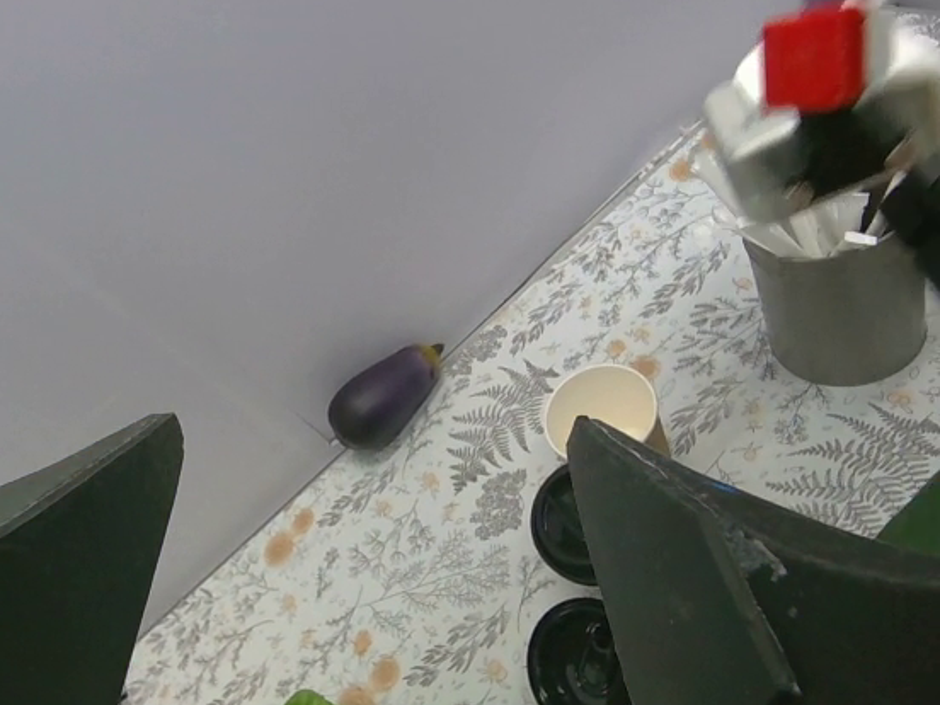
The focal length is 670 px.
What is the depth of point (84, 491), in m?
0.102
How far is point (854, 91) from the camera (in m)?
0.135
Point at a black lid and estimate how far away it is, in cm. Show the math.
Position in the image: (555, 520)
Edge pixels: (545, 482), (569, 580)
Span in pixels = √((569 − 545)² + (580 − 482)²) = 101 px
Real span ≈ 6.8 cm
Depth = focal length × real span / span in pixels = 670 × 6.8 / 101 = 45.1 cm
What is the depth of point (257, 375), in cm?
68.9
